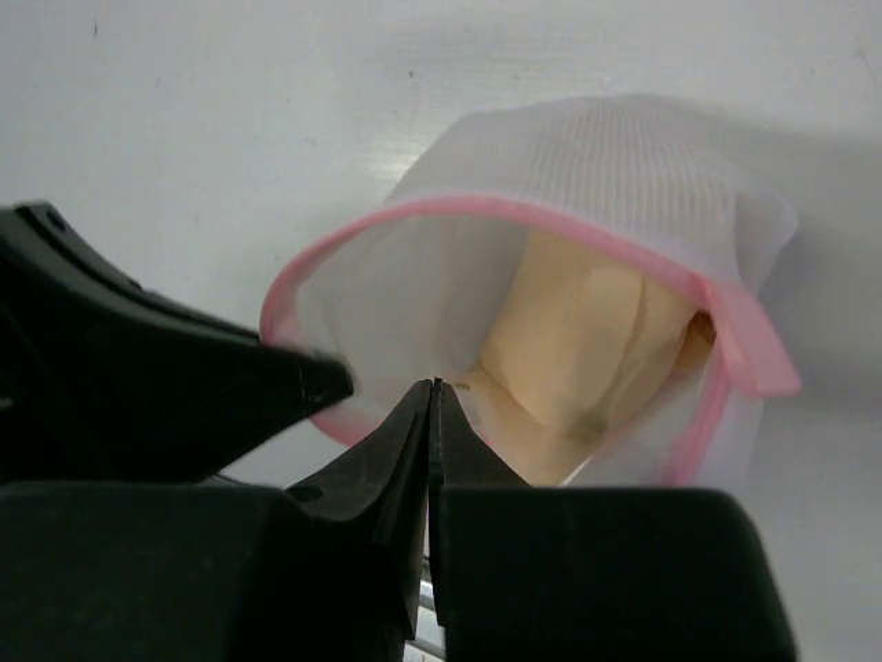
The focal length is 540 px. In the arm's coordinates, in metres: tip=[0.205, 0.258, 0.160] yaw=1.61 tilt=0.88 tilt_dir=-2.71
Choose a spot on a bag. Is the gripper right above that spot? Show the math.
Bag: at (460, 295)
Going straight down, the gripper lands at: (565, 341)
Offset right in the picture ~ -0.046 m
Offset up in the picture ~ 0.024 m
Picture right, in the arm's axes = (cos(yaw), sin(yaw)) = (cos(1.61), sin(1.61)) = (-0.039, 0.999)
Picture up, in the arm's axes = (-sin(yaw), cos(yaw)) = (-0.999, -0.039)
Move = offset right * picture right + offset up * picture up = -0.046 * (-0.039, 0.999) + 0.024 * (-0.999, -0.039) = (-0.022, -0.047) m
Target = tip + move = (0.205, 0.258) + (-0.022, -0.047) = (0.183, 0.211) m
Distance to move = sqrt((-0.022)**2 + (-0.047)**2) = 0.052 m
Lined up (within 0.02 m)? 0.052 >= 0.02, so no
